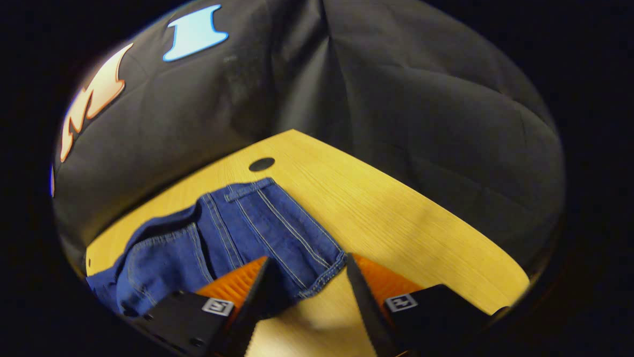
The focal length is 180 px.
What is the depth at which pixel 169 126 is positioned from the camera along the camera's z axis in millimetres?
284

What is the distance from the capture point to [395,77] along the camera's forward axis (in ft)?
1.340

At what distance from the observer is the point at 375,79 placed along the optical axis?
1.504 feet

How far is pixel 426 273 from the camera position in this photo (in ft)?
0.387

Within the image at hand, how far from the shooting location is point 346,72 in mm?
495

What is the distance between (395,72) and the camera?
395 mm

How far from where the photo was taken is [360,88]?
51.3 cm
